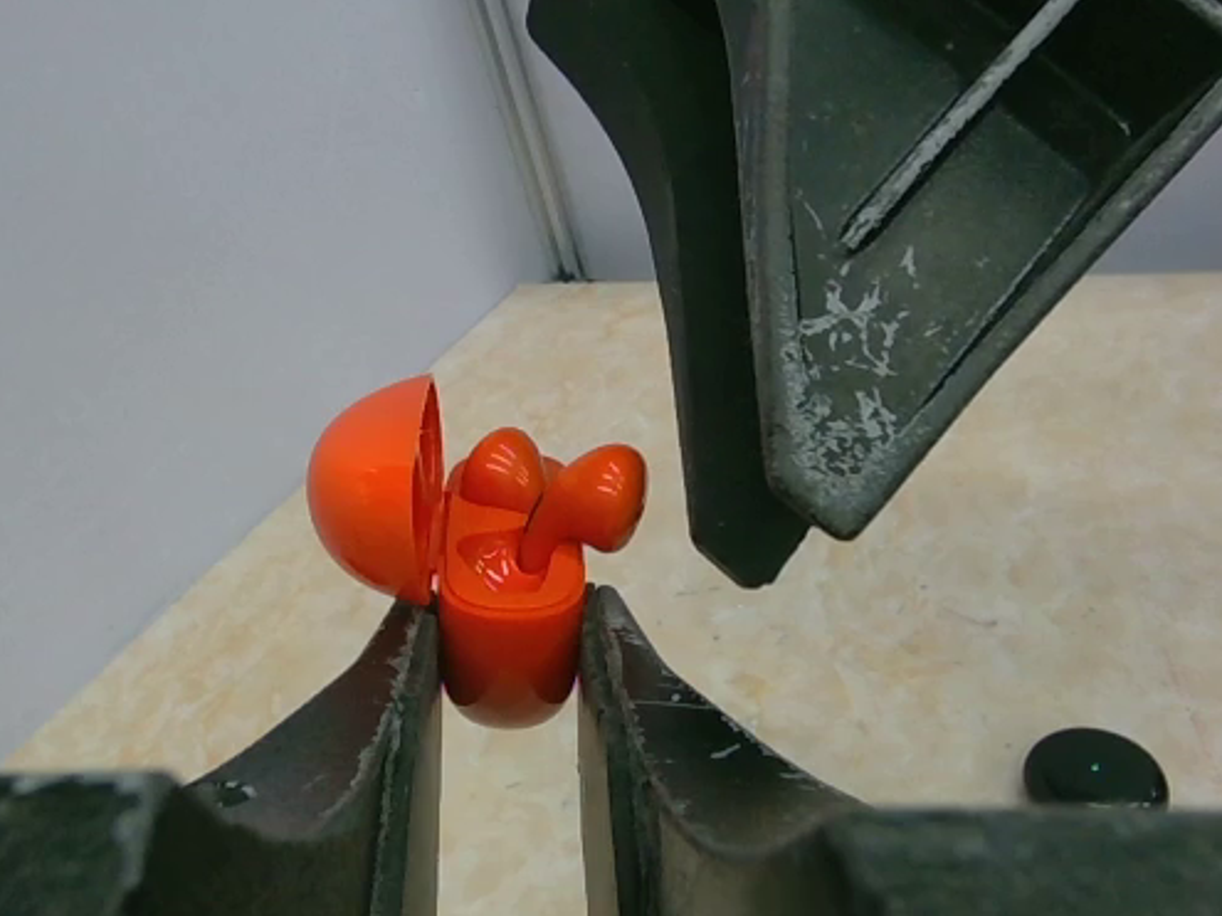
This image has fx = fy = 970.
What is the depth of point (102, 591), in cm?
66.6
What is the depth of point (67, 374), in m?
0.627
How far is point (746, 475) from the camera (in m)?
0.140
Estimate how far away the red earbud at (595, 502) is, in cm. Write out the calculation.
Actual size ≈ 1.7 cm
Edges: (529, 521), (646, 488)
Apparent size = √((646 - 529)² + (521 - 488)²) = 122 px
Distance from the camera = focal length × actual size / apparent size = 970 × 1.7 / 122 = 13.5 cm
